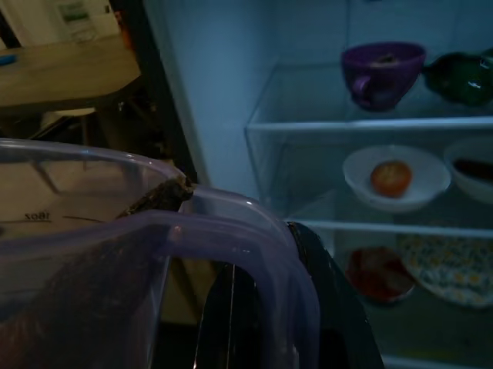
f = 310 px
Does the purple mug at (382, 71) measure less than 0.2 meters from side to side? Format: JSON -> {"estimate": true}
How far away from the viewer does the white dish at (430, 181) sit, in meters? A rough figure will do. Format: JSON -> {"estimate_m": 0.46}
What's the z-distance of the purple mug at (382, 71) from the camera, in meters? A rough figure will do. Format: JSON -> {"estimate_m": 0.35}
